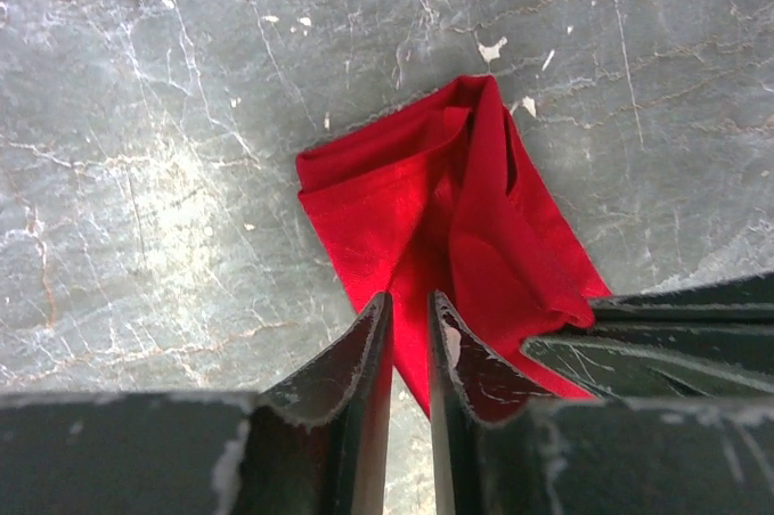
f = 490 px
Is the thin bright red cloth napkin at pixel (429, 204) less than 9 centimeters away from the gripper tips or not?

Yes.

